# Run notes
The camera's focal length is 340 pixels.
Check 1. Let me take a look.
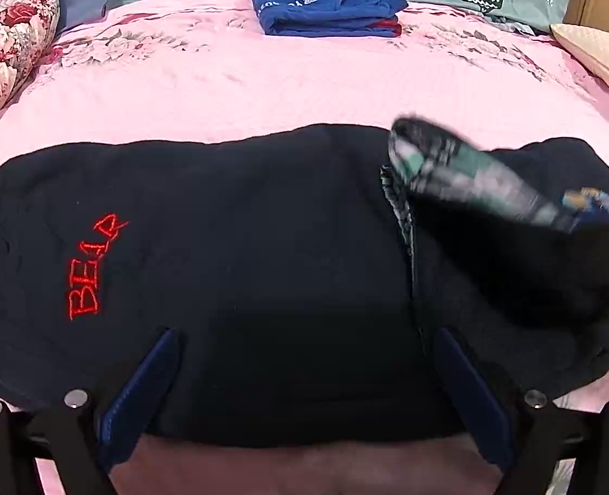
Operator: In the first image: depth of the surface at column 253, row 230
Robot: 5.7 inches
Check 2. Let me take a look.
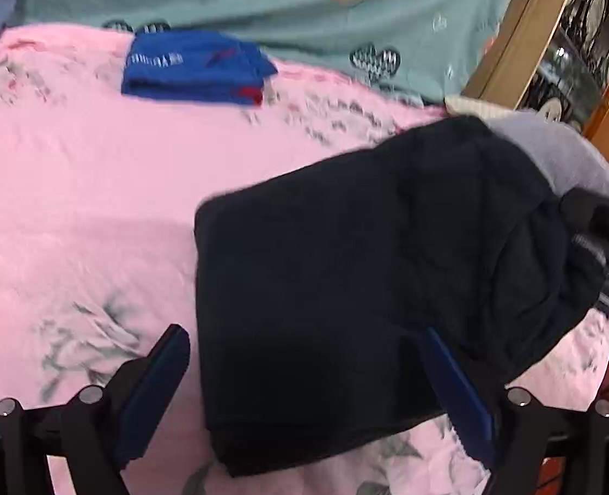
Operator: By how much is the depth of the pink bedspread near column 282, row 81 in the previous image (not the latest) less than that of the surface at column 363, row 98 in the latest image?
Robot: 14.7 inches
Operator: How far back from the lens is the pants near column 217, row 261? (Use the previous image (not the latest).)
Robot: 5.3 inches
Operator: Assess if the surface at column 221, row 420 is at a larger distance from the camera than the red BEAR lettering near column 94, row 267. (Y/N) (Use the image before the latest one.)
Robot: N
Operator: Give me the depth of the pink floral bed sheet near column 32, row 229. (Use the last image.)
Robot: 7.6 inches
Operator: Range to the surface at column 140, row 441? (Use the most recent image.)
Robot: 2.7 inches
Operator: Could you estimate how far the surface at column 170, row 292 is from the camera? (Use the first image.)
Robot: 4.9 inches
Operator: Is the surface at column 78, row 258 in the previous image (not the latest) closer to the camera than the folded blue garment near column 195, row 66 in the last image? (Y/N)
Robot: Y
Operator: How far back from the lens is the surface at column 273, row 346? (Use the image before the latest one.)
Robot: 4.5 inches
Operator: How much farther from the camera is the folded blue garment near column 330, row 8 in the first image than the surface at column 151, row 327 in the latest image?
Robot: 7.9 inches
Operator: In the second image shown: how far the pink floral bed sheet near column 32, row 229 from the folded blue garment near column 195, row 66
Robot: 12.8 inches
